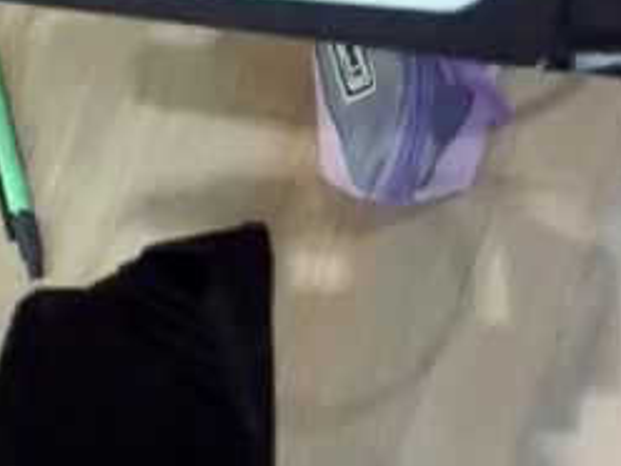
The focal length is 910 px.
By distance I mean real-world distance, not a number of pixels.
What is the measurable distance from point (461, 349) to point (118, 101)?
19.9cm

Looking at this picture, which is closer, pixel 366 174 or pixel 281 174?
pixel 366 174

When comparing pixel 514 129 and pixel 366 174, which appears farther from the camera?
pixel 514 129

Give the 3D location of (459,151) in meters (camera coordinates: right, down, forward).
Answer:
(0.065, -0.036, 0.402)

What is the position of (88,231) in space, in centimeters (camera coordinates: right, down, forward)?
(-10.6, -0.1, 43.1)

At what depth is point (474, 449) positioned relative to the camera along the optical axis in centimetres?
42.3

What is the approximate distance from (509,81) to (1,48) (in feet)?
0.805

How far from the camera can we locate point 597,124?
42.8cm

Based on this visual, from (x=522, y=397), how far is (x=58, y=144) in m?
0.247

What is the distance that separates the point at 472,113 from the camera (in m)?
0.387

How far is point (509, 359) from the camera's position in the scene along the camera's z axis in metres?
0.425

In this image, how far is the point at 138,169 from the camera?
0.432 meters

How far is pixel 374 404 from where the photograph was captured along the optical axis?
0.425m

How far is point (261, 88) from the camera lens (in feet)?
1.417

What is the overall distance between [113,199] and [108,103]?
0.046m

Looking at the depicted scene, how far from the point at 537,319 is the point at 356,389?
0.088 meters

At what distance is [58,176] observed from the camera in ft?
1.418

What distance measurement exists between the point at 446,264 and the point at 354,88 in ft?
0.324

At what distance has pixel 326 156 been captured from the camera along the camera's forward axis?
0.414 metres

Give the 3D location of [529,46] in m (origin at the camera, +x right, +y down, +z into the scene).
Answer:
(0.046, -0.040, 0.194)
